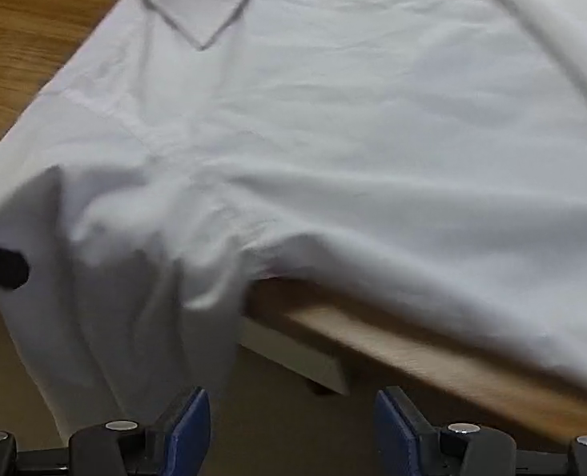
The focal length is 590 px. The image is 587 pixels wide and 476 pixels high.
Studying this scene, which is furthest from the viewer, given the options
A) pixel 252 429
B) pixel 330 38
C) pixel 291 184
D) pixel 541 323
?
pixel 252 429

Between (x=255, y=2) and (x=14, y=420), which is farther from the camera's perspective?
(x=14, y=420)

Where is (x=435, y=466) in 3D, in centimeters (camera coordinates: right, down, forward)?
(2.3, 3.7, 9.1)

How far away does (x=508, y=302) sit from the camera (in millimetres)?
220

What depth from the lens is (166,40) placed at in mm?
365

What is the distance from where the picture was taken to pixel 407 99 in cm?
29.7

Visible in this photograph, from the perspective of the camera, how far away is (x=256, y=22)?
358 mm

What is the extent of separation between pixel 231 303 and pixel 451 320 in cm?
9.5

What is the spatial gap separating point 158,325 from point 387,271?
12.1 centimetres

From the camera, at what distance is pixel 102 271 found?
28.1 centimetres

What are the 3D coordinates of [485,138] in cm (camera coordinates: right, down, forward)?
(9.3, -4.8, 27.4)

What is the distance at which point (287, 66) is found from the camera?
0.33m

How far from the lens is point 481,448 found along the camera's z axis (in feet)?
0.28

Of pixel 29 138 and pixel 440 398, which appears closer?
pixel 440 398

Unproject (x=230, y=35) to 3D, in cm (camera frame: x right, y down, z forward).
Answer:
(-3.9, -12.7, 35.7)

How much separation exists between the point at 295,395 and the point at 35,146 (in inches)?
30.10

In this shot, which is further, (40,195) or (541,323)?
(40,195)

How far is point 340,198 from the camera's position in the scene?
0.27 meters

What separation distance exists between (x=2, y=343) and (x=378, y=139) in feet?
3.71

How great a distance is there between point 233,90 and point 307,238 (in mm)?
123

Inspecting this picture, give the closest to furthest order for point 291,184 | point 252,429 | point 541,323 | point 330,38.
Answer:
point 541,323, point 291,184, point 330,38, point 252,429

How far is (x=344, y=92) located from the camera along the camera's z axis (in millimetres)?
308

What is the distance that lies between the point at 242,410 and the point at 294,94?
77.3 centimetres
